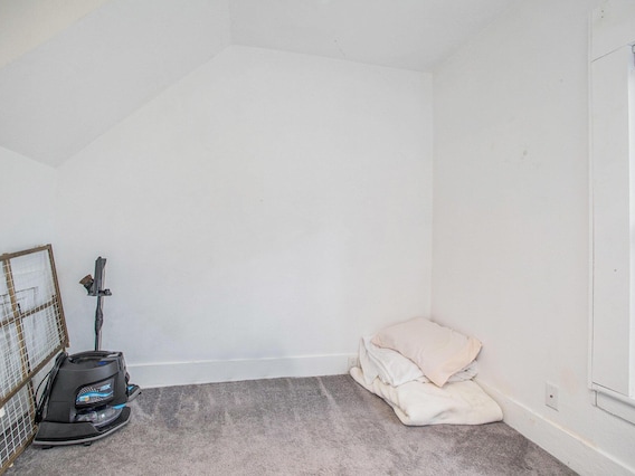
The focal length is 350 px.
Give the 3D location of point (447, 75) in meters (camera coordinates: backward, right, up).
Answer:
(-2.63, 0.98, 1.22)

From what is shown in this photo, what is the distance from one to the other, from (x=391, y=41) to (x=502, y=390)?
92.8 inches

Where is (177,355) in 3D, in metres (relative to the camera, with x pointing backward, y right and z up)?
(-2.47, -0.99, -0.83)

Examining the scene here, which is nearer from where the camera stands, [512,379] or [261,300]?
[512,379]

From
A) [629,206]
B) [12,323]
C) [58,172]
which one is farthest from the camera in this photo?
[58,172]

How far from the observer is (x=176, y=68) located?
229 cm

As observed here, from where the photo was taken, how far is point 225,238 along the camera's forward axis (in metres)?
2.53

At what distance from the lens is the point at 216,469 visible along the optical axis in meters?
1.62

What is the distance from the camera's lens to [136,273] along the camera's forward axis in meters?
2.41

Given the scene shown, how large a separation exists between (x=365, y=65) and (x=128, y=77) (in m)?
1.67

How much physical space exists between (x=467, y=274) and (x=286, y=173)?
147 centimetres

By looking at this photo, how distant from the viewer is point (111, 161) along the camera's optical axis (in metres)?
2.36

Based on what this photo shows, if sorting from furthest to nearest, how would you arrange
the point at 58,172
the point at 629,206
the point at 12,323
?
the point at 58,172 → the point at 12,323 → the point at 629,206

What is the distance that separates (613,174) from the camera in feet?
4.92

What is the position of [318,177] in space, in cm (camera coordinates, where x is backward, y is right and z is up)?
(-266, 0, 46)

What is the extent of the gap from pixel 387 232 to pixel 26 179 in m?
2.36

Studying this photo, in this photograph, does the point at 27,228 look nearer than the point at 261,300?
Yes

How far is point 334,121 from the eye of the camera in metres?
2.68

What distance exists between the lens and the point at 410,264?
281 cm

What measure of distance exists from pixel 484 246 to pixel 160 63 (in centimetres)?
232

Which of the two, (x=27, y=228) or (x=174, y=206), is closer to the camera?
(x=27, y=228)

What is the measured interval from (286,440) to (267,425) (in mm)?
189

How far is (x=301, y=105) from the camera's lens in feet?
8.61
